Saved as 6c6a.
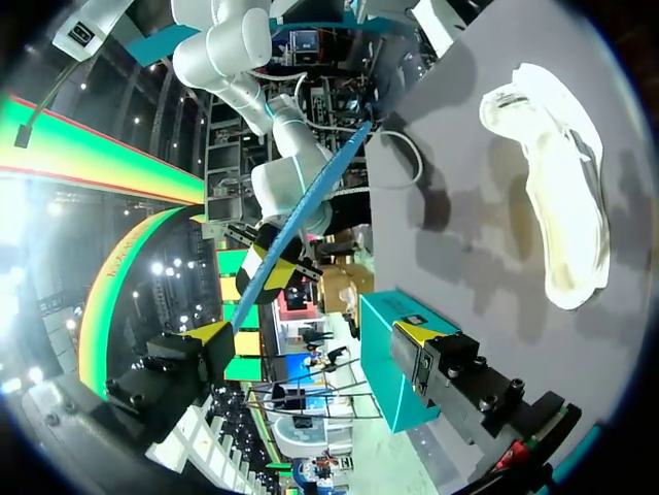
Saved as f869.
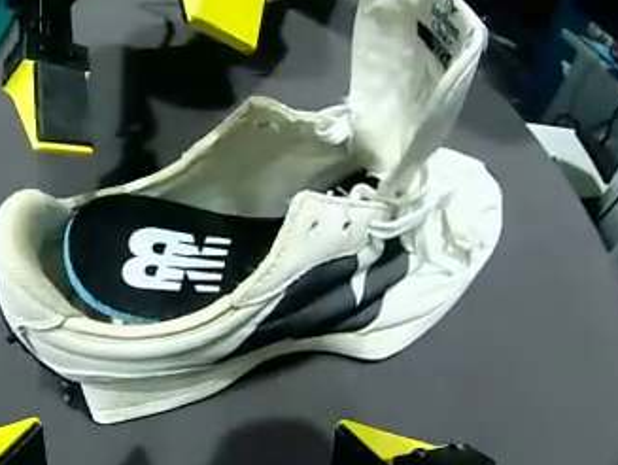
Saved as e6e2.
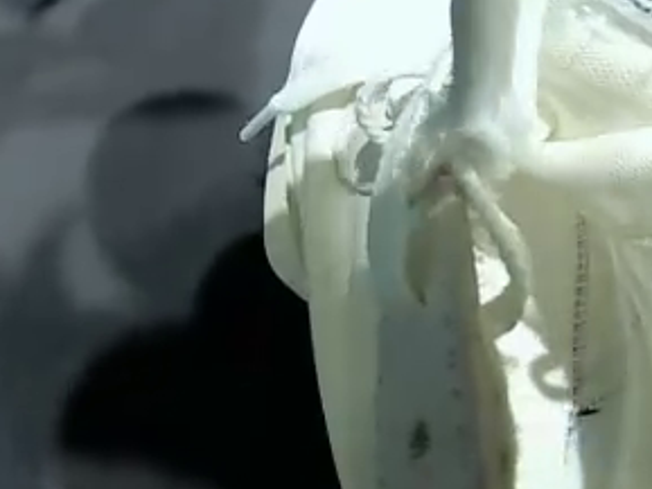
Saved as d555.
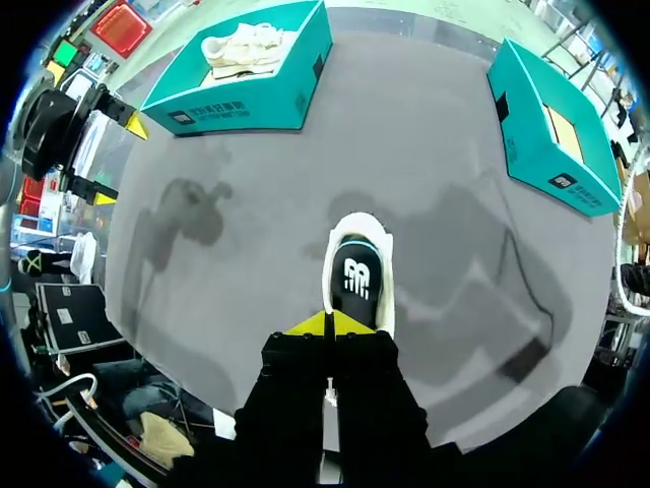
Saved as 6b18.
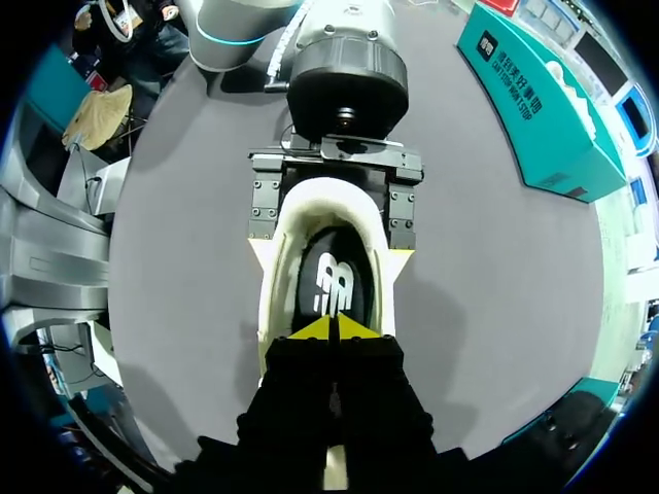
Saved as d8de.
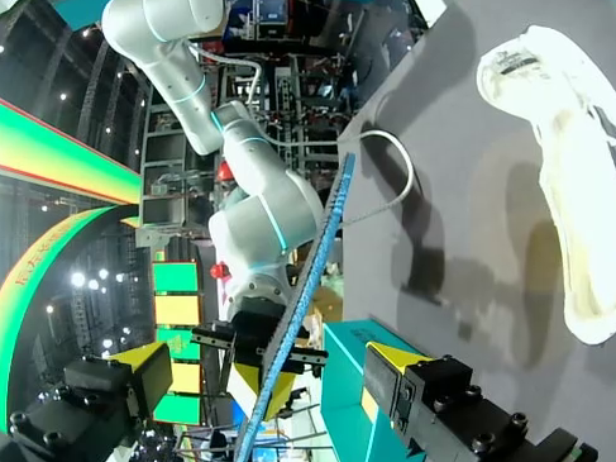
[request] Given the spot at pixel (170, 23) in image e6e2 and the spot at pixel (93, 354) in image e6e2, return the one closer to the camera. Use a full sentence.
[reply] Comparing the spot at pixel (170, 23) in image e6e2 and the spot at pixel (93, 354) in image e6e2, the smaller distance from the camera belongs to the spot at pixel (93, 354) in image e6e2.
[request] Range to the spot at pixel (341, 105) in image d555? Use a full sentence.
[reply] The photo places the spot at pixel (341, 105) in image d555 at a depth of 0.4 m.
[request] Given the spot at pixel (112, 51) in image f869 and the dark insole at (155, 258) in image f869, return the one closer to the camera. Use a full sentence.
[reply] In the depth comparison of the spot at pixel (112, 51) in image f869 and the dark insole at (155, 258) in image f869, the closer one is the dark insole at (155, 258) in image f869.
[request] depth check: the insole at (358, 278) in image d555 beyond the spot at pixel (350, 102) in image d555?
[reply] Nope.
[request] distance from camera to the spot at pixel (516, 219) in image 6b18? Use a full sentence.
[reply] Along the camera's viewing axis, the spot at pixel (516, 219) in image 6b18 is 0.2 m out.
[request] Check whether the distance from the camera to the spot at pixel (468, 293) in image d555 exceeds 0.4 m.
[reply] Nope.
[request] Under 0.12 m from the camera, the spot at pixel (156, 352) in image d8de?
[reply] Yep.
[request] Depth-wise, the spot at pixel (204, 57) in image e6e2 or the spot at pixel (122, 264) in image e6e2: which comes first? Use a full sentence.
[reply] In the comparison between the spot at pixel (204, 57) in image e6e2 and the spot at pixel (122, 264) in image e6e2, the closer to the camera is the spot at pixel (122, 264) in image e6e2.
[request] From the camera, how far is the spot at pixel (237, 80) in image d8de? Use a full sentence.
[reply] The distance between the lens and the spot at pixel (237, 80) in image d8de is 2.4 m.
